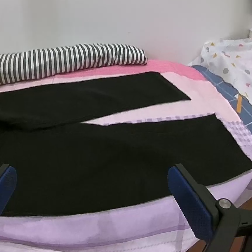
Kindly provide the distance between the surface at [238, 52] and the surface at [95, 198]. about 927 mm
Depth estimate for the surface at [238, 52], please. about 739 mm
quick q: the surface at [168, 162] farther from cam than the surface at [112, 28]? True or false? false
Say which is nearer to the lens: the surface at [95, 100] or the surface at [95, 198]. the surface at [95, 198]
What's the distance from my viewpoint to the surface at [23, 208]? about 223 mm
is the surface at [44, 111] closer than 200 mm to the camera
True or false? false
